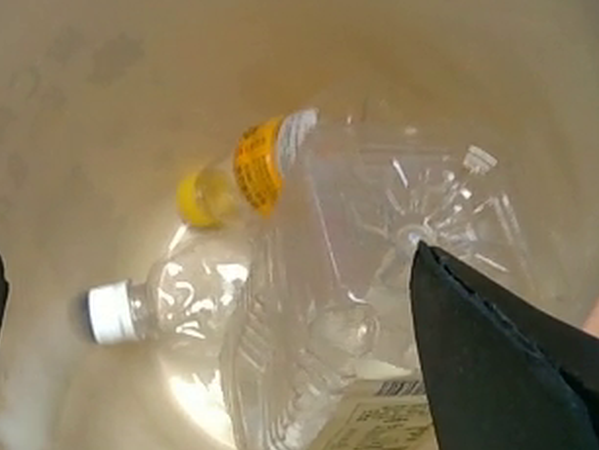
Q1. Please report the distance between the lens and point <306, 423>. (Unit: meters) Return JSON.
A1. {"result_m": 0.265}

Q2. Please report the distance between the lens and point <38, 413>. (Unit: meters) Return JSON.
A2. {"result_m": 0.276}

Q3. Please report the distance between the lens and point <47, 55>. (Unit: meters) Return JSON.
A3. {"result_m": 0.310}

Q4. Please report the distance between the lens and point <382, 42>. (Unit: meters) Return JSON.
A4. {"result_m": 0.338}

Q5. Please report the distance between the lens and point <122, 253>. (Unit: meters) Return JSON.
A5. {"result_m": 0.427}

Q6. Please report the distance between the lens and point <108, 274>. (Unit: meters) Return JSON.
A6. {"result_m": 0.415}

